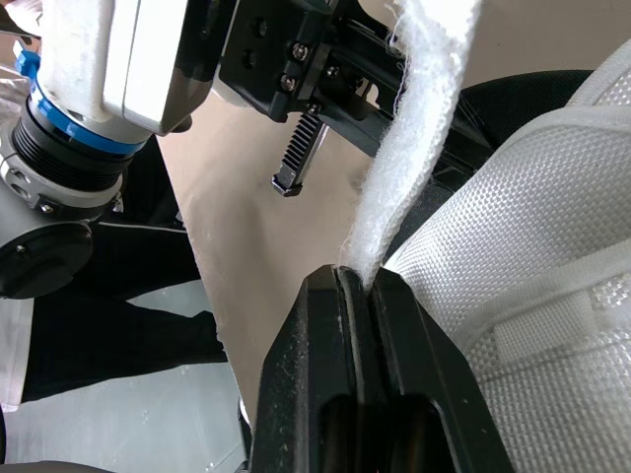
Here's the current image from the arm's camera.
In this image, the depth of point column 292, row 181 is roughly 178 millimetres.
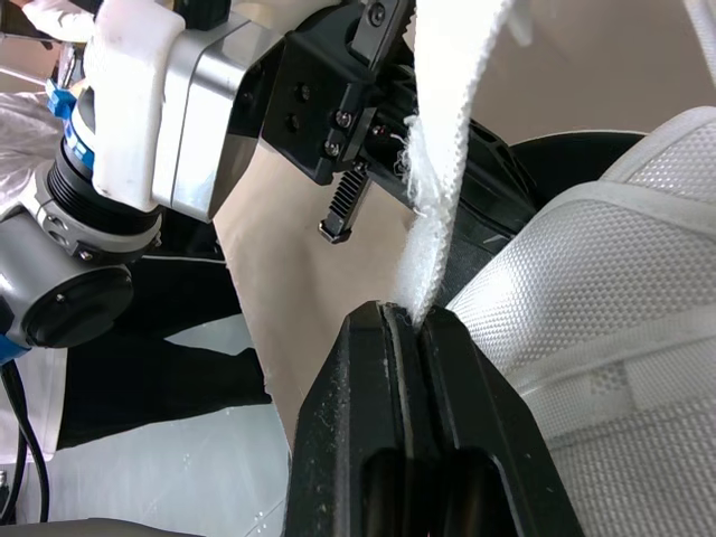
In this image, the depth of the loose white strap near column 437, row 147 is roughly 75 millimetres.
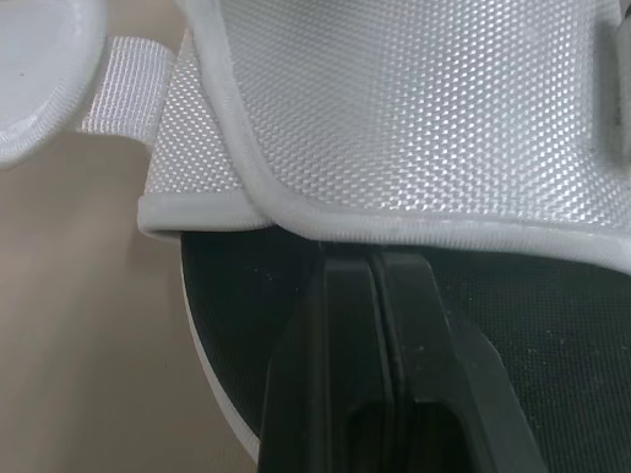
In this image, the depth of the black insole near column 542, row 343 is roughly 86 millimetres.
